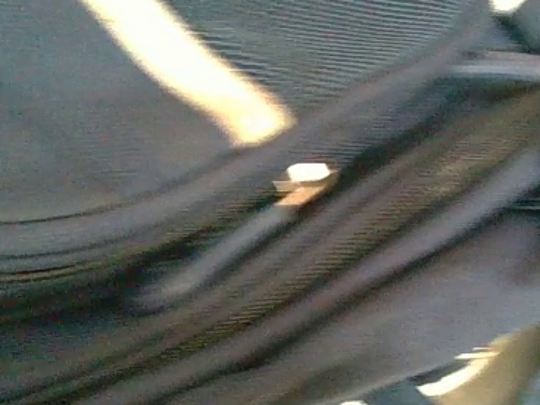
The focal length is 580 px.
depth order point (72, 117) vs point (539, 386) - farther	point (539, 386)
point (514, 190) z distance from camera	11.4cm
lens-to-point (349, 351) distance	10.2cm
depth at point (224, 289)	10.3cm
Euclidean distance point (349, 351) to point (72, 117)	6.0cm
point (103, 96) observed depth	9.9cm
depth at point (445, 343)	10.3cm
